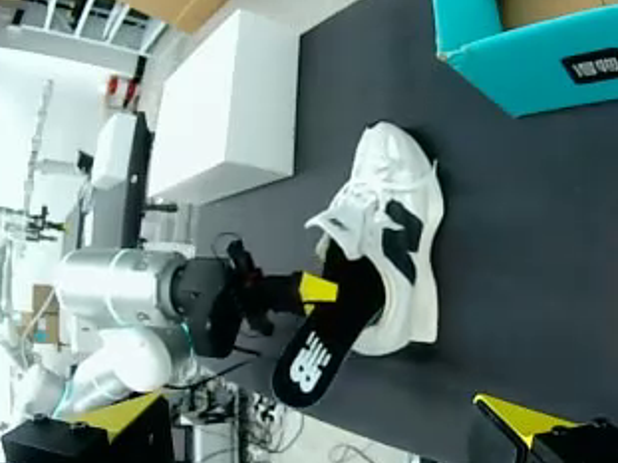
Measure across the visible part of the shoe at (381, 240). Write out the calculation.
Physical size ~ 25.8 cm
Edge pixels: (357, 143), (407, 343)
Size in pixels = sqrt((407 - 357)**2 + (343 - 143)**2) = 206 px
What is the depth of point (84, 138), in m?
4.061
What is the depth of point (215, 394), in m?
2.211
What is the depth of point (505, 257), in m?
0.431
